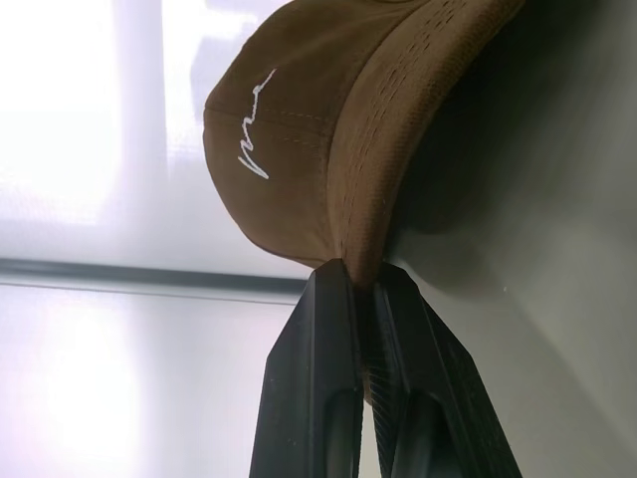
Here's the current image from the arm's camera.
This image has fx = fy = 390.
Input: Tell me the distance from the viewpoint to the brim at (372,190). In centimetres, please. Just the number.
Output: 7.7
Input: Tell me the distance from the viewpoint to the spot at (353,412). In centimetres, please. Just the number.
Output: 6.2
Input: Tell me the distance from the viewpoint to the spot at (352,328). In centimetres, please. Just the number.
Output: 7.0
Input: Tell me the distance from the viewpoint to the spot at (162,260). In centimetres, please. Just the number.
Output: 82.4
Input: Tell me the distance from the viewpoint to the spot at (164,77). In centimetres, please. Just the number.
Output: 66.1
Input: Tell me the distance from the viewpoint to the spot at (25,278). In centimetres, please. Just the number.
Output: 83.7
